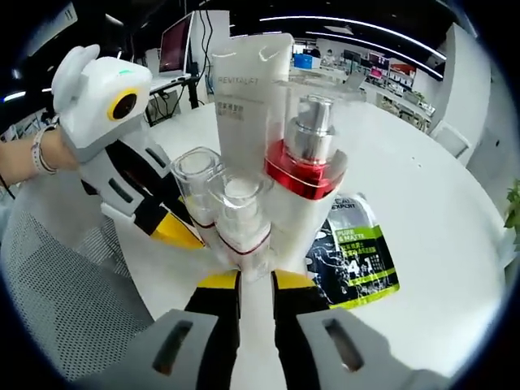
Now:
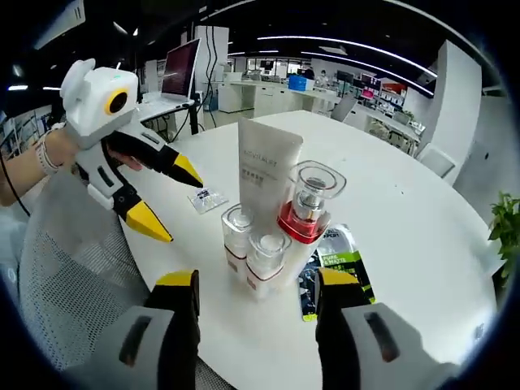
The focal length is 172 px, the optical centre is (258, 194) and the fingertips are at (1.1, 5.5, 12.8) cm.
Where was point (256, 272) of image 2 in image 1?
[232, 243]
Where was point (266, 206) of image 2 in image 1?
[249, 146]
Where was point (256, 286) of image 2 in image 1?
[240, 266]
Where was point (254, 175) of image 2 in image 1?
[232, 106]
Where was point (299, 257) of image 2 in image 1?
[305, 224]
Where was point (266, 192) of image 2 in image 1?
[247, 126]
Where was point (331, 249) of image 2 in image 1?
[346, 223]
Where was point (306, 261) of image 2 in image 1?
[315, 233]
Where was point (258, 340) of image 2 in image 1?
[253, 336]
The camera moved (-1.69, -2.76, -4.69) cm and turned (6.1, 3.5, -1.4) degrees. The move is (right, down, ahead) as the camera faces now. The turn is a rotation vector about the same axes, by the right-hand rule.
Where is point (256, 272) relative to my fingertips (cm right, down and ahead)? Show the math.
In image 1: (232, 243)
Lens distortion: small
With the camera's turn undone = (232, 243) rotated by (-6.1, -3.5, 1.4) degrees = (218, 263)
Disparity in x = 218 - 256 = -38 px
Pixels from centre = 218 - 258 = -40 px
Depth = (focal length · move right - pixels from centre · move ahead) / disparity = (172 · (-1.69) - (-40) · (-4.69)) / (-38) = (-290.68 - 187.6) / (-38) = -478.28 / (-38) = 12.6 cm
Right of the camera ≈ -0.1 cm
Down from the camera ≈ 6.1 cm
Offset = (right, down, depth) - fingertips = (-0.1, 6.1, 12.6) - (1.1, 5.5, 12.8) = (-1.2, 0.6, -0.2) cm
Is that point where the fingertips would close? yes
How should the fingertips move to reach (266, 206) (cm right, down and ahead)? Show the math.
In image 1: (249, 146)
Lens distortion: small
With the camera's turn undone = (249, 146) rotated by (-6.1, -3.5, 1.4) degrees = (240, 165)
Disparity in y = 165 - 206 = -41 px
Pixels from centre = 165 - 194 = -29 px
Depth = (focal length · move down - pixels from centre · move ahead) / disparity = (172 · (-2.76) - (-29) · (-4.69)) / (-41) = (-474.72 - 136.01) / (-41) = -610.73 / (-41) = 14.9 cm
Right of the camera = (x - centre x) · depth / focal length = (266 - 258) · 14.9 / 172 = 0.7 cm
Down from the camera = (y - centre y) · depth / focal length = (206 - 194) · 14.9 / 172 = 1.0 cm
Offset = (right, down, depth) - fingertips = (0.7, 1.0, 14.9) - (1.1, 5.5, 12.8) = (-0.4, -4.5, 2.1) cm
Is that point where the fingertips would close? no
